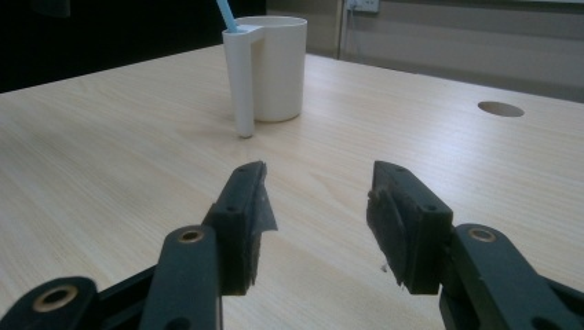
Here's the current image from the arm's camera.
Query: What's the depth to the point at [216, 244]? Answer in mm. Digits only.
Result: 69
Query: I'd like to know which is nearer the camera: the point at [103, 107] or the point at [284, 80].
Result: point at [284, 80]
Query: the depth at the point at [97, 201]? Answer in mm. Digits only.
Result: 218
